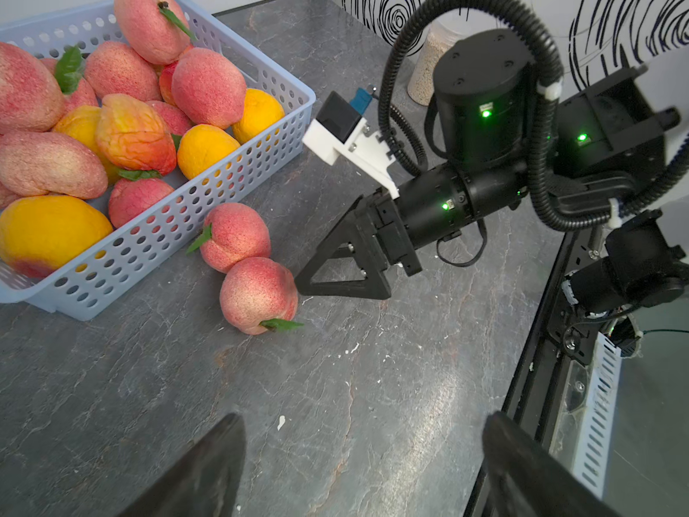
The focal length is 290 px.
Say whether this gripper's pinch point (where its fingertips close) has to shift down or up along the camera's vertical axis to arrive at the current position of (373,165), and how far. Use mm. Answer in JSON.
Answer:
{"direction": "up", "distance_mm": 121}

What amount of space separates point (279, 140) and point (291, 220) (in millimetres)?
92

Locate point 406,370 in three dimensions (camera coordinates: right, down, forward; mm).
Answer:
(71, 118, 322)

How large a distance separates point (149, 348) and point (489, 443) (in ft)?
0.99

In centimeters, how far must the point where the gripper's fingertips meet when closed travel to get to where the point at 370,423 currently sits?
22.4

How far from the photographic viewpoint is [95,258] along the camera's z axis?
0.800ft

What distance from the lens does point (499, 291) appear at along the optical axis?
0.40 metres

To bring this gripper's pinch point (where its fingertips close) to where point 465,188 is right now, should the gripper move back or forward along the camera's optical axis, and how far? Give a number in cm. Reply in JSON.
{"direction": "forward", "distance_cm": 13.0}

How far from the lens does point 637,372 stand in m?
0.38

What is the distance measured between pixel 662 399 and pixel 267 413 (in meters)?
0.53

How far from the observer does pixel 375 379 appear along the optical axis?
311 millimetres

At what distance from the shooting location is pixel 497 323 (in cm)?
37.4

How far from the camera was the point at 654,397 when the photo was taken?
1.219 ft

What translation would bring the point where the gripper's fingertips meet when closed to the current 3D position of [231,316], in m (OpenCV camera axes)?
(-0.104, -0.004, 0.165)

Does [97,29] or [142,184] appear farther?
[97,29]

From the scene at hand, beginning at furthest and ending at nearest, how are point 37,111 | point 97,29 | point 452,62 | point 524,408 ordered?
point 97,29, point 524,408, point 37,111, point 452,62

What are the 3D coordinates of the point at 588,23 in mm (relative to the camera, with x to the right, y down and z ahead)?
(407, -367, 458)

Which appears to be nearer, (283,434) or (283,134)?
(283,434)

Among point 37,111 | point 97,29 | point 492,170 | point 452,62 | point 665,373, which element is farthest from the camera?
point 665,373

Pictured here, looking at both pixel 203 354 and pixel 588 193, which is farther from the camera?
pixel 203 354

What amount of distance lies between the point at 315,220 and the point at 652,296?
1.372ft

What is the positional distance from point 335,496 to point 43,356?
0.913 feet

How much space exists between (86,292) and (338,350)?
0.23 meters

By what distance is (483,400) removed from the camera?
12.78 inches

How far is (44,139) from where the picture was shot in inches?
9.91

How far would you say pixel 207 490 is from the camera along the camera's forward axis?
0.08 m

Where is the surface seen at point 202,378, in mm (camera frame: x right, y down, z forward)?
(-133, 105, 281)
